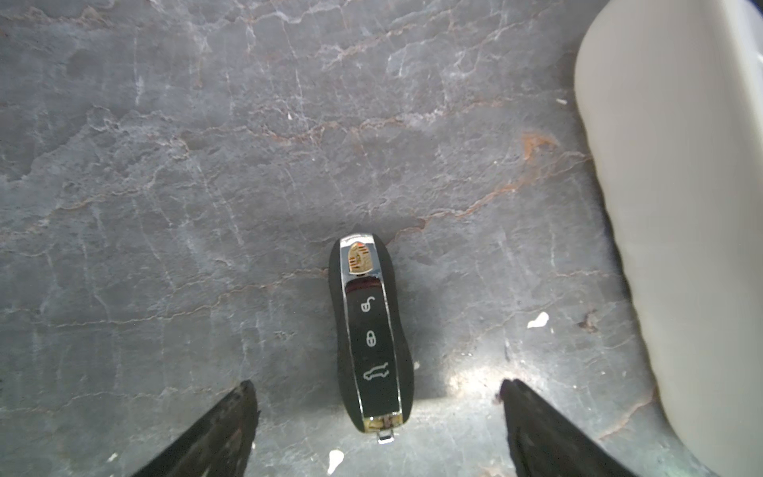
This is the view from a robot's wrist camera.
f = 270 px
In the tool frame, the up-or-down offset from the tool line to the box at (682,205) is 2.2 inches up.
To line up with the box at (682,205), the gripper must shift right.
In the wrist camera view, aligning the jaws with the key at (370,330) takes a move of 0.1 inches to the left and 0.4 inches up.
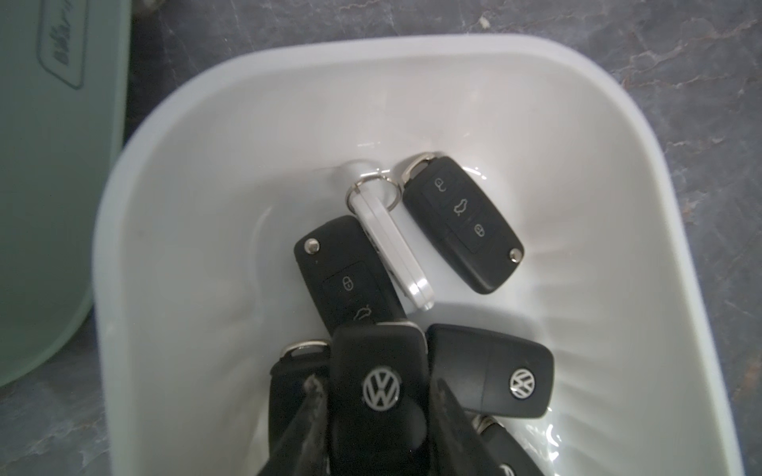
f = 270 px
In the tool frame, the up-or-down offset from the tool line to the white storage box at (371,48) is 3.9 inches up.
